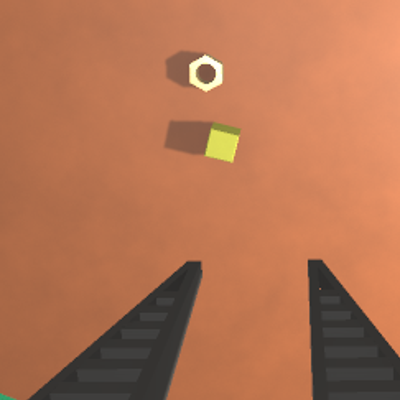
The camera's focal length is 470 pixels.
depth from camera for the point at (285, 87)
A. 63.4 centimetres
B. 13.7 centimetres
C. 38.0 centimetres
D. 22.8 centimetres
C.
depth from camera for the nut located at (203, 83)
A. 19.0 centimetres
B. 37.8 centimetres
B.
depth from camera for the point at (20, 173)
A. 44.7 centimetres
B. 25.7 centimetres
A.
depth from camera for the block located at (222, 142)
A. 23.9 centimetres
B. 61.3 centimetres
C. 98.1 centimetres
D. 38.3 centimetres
D.
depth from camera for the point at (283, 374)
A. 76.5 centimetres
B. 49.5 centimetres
B.
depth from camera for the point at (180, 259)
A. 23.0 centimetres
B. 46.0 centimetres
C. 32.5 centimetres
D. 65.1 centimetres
B.
